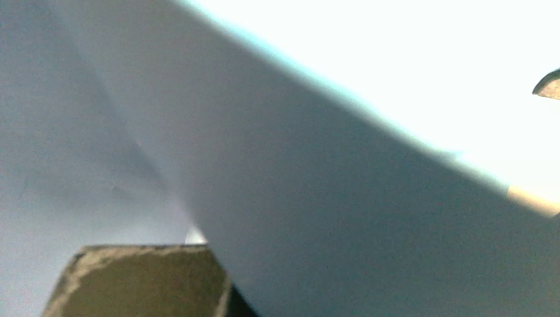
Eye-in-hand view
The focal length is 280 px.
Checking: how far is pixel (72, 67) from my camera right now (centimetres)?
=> 8.9 cm
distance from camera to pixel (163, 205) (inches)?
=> 5.0 in
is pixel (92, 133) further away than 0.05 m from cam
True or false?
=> true
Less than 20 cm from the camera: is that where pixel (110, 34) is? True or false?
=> true
